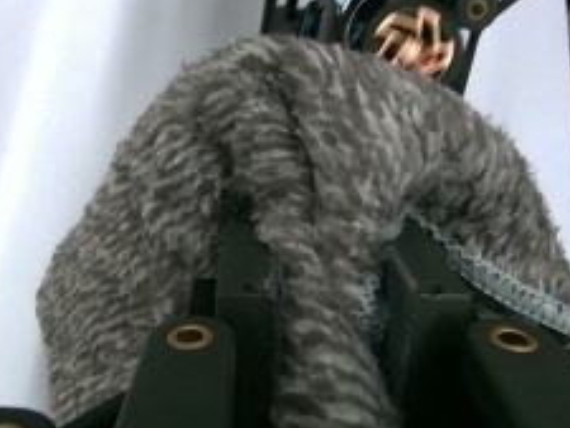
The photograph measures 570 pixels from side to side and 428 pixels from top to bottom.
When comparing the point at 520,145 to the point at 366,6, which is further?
the point at 520,145

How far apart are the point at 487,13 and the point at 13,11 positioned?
18.4cm

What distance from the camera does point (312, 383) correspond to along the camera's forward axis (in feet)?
0.24

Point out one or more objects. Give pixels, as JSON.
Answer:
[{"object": "cloth", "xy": [302, 224]}]

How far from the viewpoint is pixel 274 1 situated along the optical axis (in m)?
0.15

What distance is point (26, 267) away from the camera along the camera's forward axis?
191 millimetres

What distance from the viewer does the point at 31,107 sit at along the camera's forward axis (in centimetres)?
20.9

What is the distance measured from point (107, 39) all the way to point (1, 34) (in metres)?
0.04

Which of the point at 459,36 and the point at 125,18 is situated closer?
the point at 459,36

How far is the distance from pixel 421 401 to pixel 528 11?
21.3 cm

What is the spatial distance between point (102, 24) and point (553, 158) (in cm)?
18.7

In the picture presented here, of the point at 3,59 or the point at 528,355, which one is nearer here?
the point at 528,355

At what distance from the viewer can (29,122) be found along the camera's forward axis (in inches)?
8.14

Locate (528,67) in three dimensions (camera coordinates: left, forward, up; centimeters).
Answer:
(-10.0, 22.8, 6.0)

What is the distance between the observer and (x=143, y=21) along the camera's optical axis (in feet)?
0.73

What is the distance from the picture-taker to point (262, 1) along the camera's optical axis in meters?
0.23

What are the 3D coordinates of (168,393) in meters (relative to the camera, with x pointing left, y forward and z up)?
(0.013, 0.060, -0.020)

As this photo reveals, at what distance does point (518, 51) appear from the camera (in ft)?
0.75
